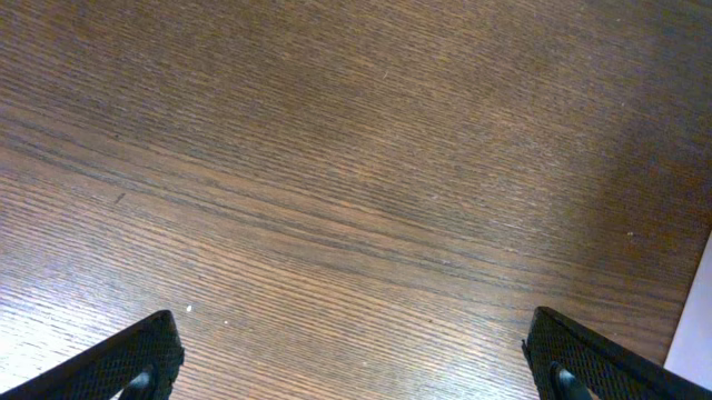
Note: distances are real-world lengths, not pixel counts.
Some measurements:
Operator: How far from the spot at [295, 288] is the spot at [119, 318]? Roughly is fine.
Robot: 8 cm.
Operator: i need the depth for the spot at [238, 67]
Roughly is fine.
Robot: 16 cm.
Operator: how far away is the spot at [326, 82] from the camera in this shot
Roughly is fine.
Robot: 17 cm.
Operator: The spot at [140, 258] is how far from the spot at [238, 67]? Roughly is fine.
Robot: 10 cm.
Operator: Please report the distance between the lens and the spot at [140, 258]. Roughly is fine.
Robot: 16 cm.
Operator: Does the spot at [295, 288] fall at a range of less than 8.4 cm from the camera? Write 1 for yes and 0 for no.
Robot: 0
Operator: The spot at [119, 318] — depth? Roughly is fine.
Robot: 16 cm.
